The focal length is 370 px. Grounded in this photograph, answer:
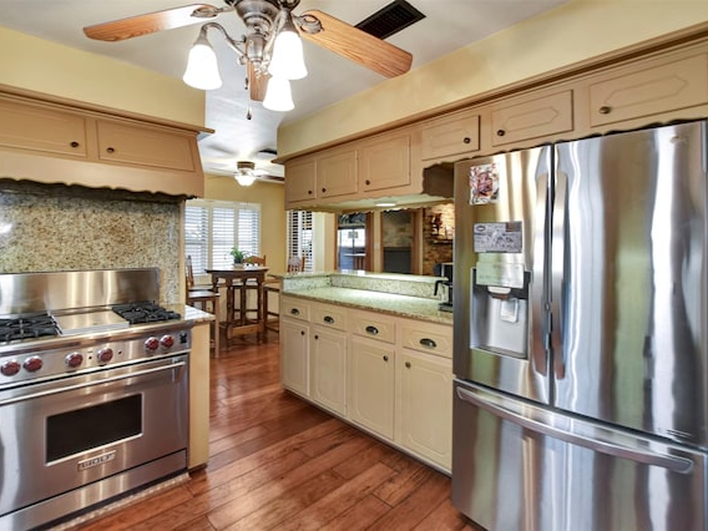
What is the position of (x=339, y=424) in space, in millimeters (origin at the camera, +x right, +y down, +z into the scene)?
(-114, 1215, 2828)

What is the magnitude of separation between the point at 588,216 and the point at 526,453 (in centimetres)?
101

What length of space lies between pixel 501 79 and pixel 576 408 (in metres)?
1.59

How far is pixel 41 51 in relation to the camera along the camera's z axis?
1959mm

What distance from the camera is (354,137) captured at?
2.77 metres

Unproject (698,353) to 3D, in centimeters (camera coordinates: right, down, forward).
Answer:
(112, 29, 125)

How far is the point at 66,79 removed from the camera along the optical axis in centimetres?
203

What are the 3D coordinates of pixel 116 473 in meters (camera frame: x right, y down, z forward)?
(-1.24, 1.08, 1.88)

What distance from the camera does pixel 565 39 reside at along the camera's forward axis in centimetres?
172

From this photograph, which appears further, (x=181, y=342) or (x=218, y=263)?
(x=218, y=263)

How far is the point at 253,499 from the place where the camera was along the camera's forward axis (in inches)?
77.7

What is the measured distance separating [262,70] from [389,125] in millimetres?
1194

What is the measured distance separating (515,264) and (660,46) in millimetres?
992

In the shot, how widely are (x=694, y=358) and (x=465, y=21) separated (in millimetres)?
1724

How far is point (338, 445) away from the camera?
2.53 m

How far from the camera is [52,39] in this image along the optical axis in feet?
6.47

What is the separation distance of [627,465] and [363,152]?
228 centimetres

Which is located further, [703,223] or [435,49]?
[435,49]

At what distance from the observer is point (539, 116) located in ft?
5.96

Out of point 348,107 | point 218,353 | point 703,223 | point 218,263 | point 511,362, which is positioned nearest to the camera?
point 703,223

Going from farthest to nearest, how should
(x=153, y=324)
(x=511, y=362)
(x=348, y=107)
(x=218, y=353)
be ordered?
(x=218, y=353) > (x=348, y=107) > (x=153, y=324) > (x=511, y=362)

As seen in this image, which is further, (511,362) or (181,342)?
(181,342)

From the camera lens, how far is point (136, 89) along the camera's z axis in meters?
2.26
